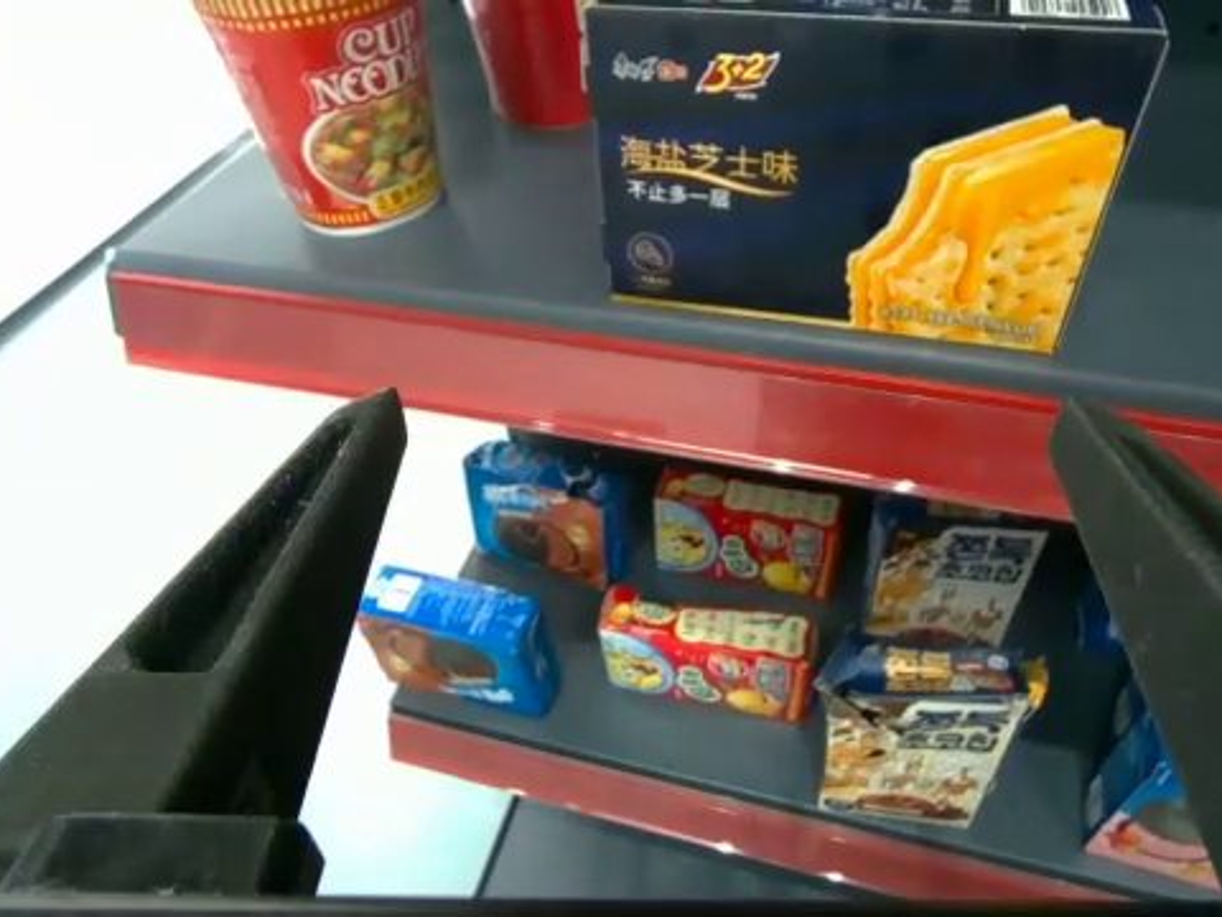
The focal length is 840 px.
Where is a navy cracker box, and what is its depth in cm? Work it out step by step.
Location: (861, 149)
Edges: (602, 175), (1116, 175)
Span in the image = 1116 − 602 = 514 px
Physical span ≈ 15.4 cm
Depth = focal length × physical span ÷ span in the image = 840 × 15.4 ÷ 514 = 25.2 cm
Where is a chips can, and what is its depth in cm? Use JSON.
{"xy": [324, 59], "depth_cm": 29.4}
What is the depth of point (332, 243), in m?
0.339
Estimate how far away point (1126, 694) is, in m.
0.569
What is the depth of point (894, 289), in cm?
27.5
